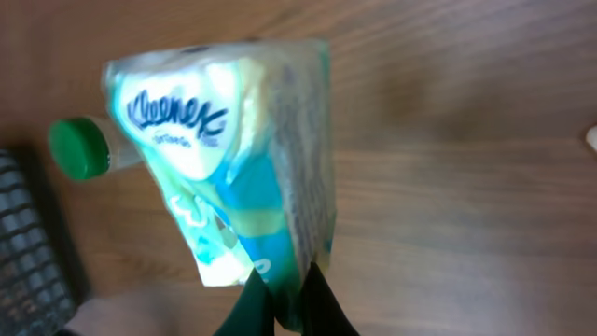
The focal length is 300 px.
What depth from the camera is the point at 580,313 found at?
213mm

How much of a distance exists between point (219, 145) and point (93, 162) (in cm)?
31.0

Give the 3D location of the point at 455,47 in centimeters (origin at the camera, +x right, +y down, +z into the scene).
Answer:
(10.7, -8.0, 20.0)

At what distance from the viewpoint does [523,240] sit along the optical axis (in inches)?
8.51

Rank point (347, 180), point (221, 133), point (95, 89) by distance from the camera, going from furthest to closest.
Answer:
point (95, 89) > point (347, 180) > point (221, 133)

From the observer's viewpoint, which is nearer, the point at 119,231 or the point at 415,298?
the point at 415,298

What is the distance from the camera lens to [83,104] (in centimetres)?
42.2

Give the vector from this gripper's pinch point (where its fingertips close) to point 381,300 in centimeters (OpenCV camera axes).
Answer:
(8.2, 9.3, 19.4)

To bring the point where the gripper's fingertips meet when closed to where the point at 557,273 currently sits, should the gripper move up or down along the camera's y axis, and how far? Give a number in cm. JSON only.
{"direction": "down", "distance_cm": 4.1}

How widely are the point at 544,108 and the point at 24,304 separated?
2.407 feet

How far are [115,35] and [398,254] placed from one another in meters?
0.39

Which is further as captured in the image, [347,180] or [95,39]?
[95,39]

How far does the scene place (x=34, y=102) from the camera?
0.48 meters

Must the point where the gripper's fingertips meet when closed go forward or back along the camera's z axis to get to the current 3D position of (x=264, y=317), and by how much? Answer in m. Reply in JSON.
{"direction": "back", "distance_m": 0.030}

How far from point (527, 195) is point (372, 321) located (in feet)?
0.60

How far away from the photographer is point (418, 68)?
0.705 feet

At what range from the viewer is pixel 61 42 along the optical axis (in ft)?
1.33

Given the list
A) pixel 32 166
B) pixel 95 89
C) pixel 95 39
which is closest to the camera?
pixel 95 39

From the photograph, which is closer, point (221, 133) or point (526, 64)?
point (221, 133)

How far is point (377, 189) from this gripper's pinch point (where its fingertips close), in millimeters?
177

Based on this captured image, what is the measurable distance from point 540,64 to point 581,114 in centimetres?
3.8

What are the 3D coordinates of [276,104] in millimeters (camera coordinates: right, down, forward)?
(-4, -13, 63)

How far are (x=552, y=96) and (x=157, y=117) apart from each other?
0.740ft

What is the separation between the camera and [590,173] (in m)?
0.19

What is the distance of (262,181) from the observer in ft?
0.22

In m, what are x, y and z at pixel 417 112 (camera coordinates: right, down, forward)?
(0.090, -0.040, 0.224)

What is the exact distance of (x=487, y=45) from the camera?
0.630ft
